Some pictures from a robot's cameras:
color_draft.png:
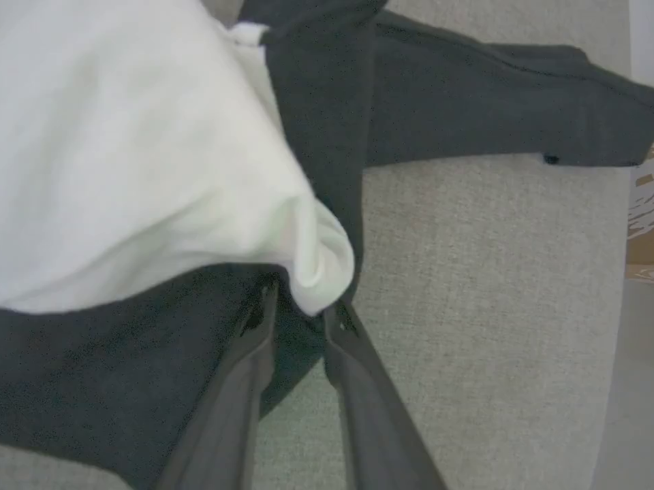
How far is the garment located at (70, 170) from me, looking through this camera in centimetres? 5.7 cm
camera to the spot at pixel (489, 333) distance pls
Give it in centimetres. 15.2 cm
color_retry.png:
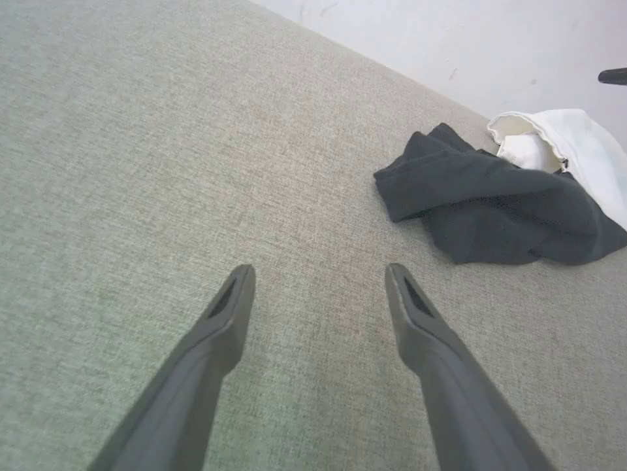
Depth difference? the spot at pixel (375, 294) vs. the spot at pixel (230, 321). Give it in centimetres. 6.7 cm
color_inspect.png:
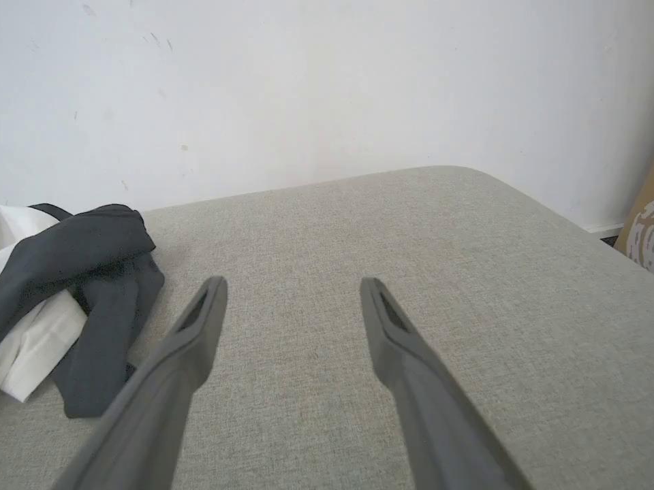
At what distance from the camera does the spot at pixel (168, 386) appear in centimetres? 6.7 cm
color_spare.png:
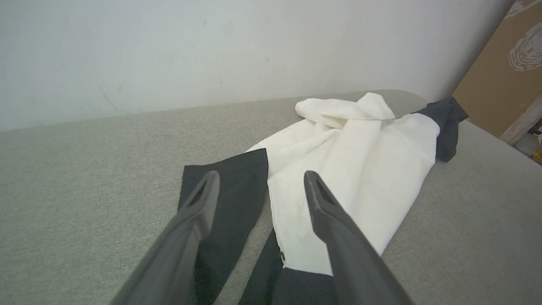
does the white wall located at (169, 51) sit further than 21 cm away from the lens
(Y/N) Y
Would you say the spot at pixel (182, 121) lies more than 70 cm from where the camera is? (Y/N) N
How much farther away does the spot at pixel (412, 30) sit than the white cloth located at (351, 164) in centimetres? 37.9 cm
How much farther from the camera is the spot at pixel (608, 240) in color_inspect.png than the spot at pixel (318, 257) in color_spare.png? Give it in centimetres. 64.4 cm
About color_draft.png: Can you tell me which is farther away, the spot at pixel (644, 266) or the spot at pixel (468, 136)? the spot at pixel (644, 266)
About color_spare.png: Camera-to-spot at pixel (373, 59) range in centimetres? 64.9 cm
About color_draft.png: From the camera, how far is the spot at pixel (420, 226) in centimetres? 13.5 cm
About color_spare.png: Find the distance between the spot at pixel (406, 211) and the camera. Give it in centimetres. 24.1 cm
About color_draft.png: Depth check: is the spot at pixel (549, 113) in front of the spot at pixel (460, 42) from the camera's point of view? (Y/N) N
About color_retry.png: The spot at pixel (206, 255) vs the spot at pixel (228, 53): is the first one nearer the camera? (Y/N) Y
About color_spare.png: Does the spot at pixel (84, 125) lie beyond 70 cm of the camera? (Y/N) N
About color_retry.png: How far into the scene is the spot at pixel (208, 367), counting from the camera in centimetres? 7.2 cm
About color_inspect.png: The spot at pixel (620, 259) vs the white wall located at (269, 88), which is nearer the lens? the spot at pixel (620, 259)
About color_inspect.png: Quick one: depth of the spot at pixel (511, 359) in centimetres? 21.4 cm
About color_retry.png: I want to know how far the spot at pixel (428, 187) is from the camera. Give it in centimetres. 16.3 cm
